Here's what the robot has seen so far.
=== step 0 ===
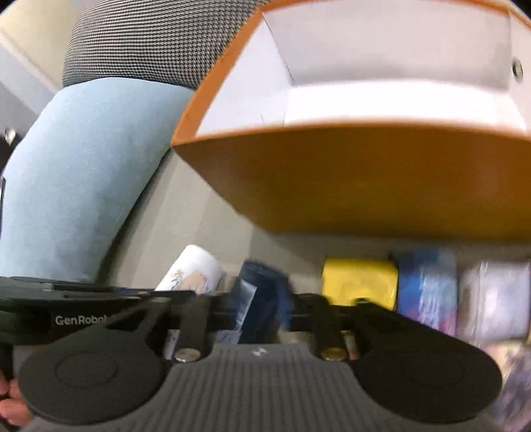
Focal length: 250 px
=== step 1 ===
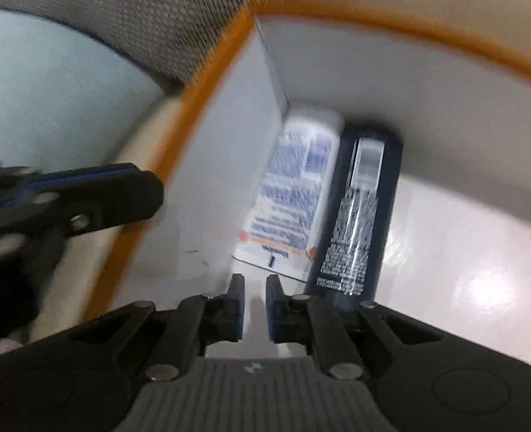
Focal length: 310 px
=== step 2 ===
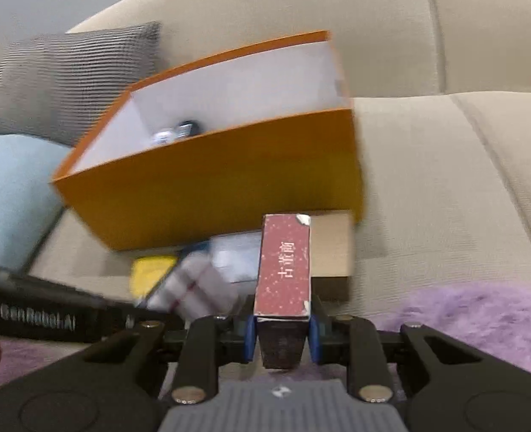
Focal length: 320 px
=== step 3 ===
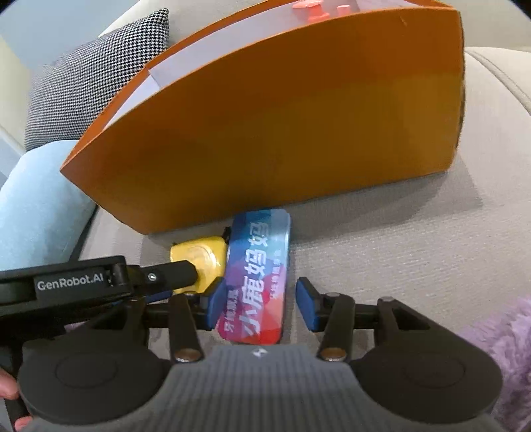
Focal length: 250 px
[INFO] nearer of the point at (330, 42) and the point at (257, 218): The point at (330, 42)
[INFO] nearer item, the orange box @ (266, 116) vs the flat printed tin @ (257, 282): The orange box
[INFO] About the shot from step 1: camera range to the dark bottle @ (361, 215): 17.8 centimeters
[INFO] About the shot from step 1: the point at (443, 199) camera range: 19.3 centimeters
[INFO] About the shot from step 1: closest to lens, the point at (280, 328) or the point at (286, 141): The point at (280, 328)
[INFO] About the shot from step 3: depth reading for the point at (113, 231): 28.7 centimeters
